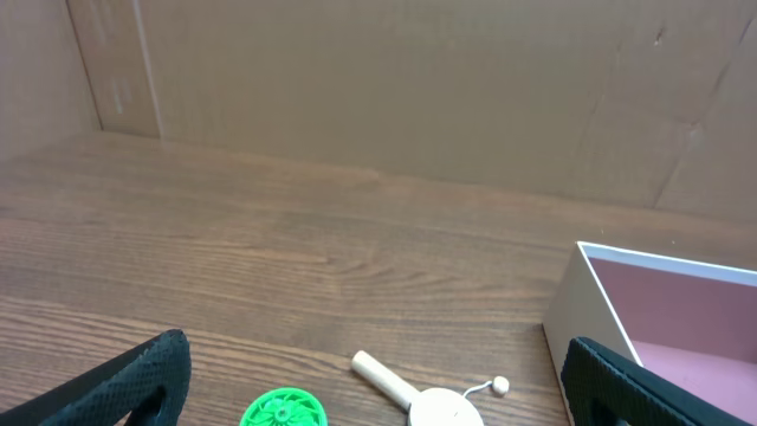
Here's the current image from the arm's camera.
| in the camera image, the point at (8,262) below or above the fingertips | above |
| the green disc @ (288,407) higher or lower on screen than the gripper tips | lower |
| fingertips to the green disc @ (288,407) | 7in |
